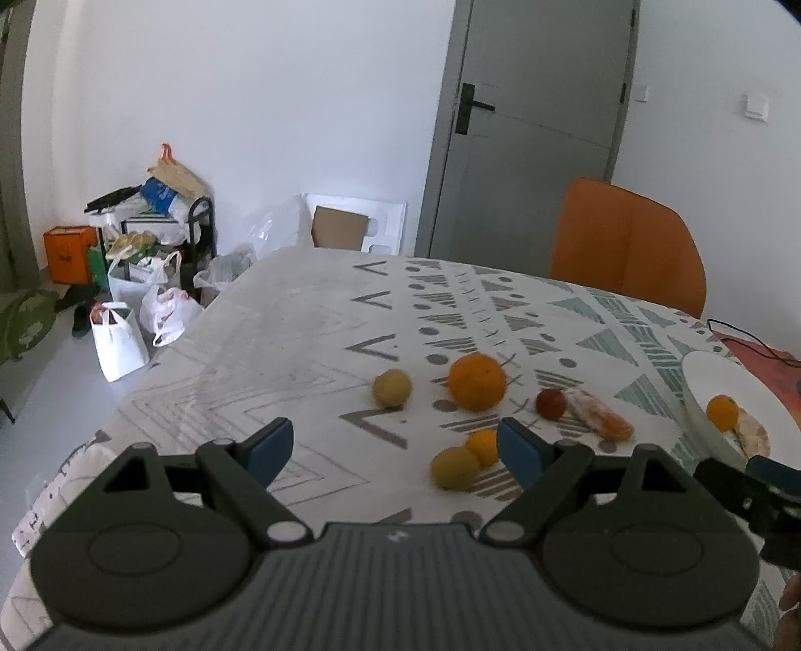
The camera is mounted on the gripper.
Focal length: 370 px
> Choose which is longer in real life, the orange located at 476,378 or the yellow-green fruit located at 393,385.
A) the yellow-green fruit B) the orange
B
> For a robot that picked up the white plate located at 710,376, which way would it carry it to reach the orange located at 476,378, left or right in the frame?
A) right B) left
B
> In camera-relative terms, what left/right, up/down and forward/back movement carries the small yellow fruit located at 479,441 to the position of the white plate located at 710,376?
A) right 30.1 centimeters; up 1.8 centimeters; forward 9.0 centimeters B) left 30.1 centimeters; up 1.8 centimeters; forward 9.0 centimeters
A
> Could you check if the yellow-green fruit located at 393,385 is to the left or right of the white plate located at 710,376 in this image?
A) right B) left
B
